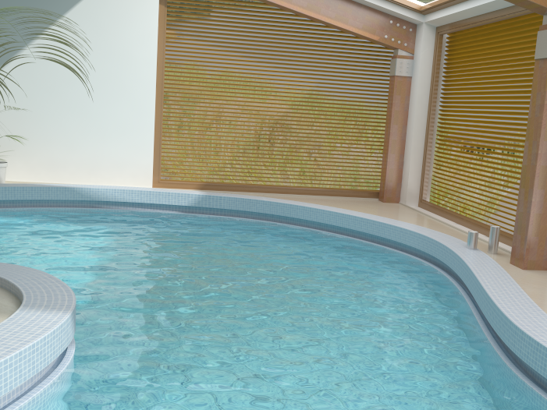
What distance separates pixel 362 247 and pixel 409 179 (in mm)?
2954

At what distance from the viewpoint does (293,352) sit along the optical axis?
5.06 meters

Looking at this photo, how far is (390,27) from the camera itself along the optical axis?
11.7 metres

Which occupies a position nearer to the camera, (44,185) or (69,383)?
(69,383)

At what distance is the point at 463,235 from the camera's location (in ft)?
30.1

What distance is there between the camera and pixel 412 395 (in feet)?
14.5

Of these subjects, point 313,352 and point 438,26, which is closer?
point 313,352

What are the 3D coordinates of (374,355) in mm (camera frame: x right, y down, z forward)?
(751, 1121, 5114)

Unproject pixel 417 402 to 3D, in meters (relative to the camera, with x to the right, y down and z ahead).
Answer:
(0.90, 1.24, 4.30)

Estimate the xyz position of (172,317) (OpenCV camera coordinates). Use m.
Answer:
(-0.83, 0.93, 5.71)

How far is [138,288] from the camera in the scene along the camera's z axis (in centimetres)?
655

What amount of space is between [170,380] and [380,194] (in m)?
8.43

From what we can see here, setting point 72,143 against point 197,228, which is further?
point 72,143

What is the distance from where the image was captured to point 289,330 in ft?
18.2

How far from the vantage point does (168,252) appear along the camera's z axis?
815 cm

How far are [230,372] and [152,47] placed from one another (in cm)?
803

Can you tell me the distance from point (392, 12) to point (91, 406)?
30.1 feet

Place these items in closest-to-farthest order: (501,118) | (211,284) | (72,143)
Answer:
(211,284)
(501,118)
(72,143)

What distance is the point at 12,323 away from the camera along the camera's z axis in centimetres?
431

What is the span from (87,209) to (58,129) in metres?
1.55

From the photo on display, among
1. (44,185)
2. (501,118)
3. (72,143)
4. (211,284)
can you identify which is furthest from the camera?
(72,143)

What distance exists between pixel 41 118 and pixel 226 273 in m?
5.66

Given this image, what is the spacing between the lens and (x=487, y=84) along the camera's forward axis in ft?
33.2
